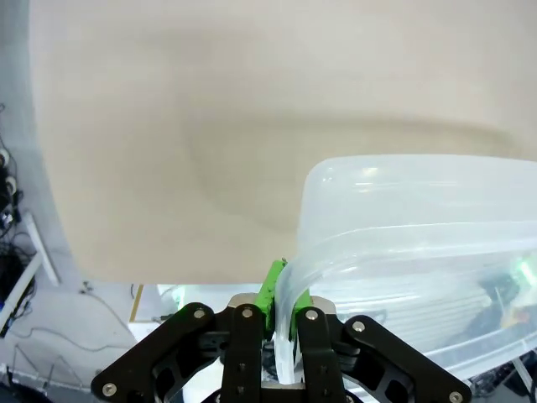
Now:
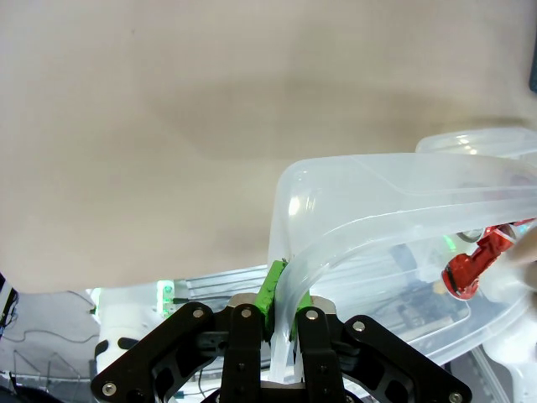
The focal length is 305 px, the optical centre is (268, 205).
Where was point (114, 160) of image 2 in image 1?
[333, 111]
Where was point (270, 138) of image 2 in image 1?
[478, 129]
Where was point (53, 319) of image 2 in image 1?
[67, 321]
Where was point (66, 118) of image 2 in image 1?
[291, 39]
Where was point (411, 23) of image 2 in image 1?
out of view
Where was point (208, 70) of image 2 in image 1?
[452, 46]
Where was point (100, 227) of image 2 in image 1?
[272, 199]
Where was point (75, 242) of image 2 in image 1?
[224, 215]
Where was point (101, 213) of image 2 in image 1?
[283, 179]
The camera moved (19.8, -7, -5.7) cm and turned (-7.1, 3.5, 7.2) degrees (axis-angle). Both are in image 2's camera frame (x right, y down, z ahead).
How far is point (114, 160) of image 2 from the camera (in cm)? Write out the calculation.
Same point in image 1: (333, 111)
Lens distortion: too large to triangulate
Depth by eye: about 30.3 cm
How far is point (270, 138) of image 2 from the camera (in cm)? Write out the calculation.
Same point in image 1: (478, 129)
Lens distortion: too large to triangulate
Depth by eye: about 32.8 cm
